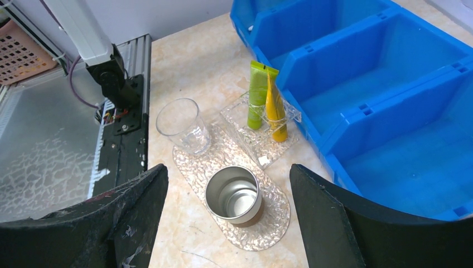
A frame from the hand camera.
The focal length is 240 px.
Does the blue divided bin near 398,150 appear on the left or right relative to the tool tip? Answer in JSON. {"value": "right"}
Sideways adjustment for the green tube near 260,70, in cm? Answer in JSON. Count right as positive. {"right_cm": 4.0}
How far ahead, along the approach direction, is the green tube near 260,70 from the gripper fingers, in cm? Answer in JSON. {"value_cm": 23.0}
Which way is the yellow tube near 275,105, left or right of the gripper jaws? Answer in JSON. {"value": "right"}
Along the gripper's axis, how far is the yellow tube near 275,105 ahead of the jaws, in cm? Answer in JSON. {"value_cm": 19.0}
